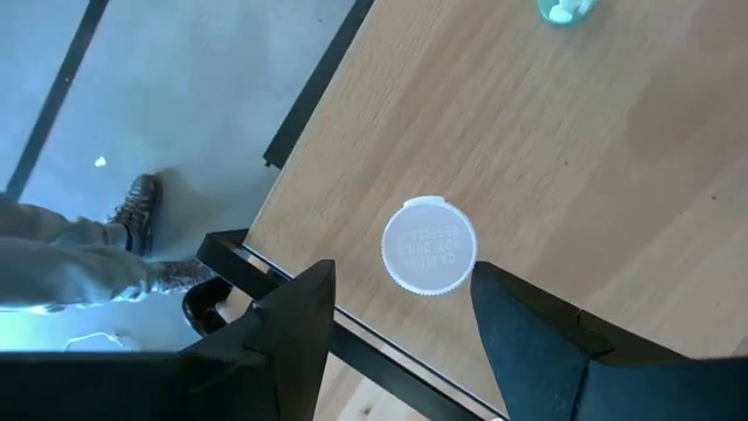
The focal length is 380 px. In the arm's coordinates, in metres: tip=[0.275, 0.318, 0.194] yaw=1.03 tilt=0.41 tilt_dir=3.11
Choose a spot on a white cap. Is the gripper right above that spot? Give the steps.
White cap: pixel (429, 240)
Going straight down, the gripper lands at: (411, 279)
Gap right in the image ≈ 0.005 m
Gap up in the image ≈ 0.013 m
Image right, in the arm's axes = (cos(yaw), sin(yaw)) = (cos(1.03), sin(1.03)) = (0.515, 0.857)
Image up, in the arm's axes = (-sin(yaw), cos(yaw)) = (-0.857, 0.515)
Move = gap right × image right + gap up × image up = 0.005 × (0.515, 0.857) + 0.013 × (-0.857, 0.515) = (-0.009, 0.011) m
Target = tip + move = (0.275, 0.318) + (-0.009, 0.011) = (0.266, 0.329) m
Distance to move = √((-0.009)² + 0.011²) = 0.014 m
Lined up (within 0.02 m)? 0.014 < 0.02, so yes
